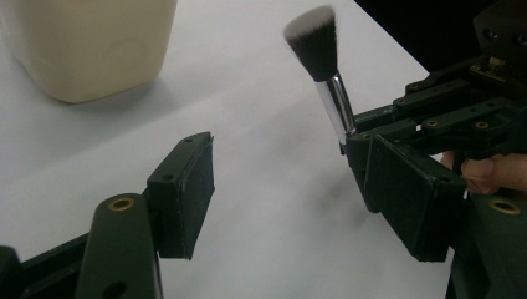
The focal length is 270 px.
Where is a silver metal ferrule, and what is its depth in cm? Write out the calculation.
Location: (332, 90)
Endpoints: (328, 113), (349, 105)
Span in pixels = √((349 − 328)² + (113 − 105)²) = 22 px
Physical span ≈ 1.2 cm
Distance from the camera = focal length × physical span ÷ span in pixels = 270 × 1.2 ÷ 22 = 14.7 cm
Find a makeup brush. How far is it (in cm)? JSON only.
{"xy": [310, 33], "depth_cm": 12.7}
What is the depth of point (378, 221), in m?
0.249
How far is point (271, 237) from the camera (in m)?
0.195
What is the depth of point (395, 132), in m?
0.155
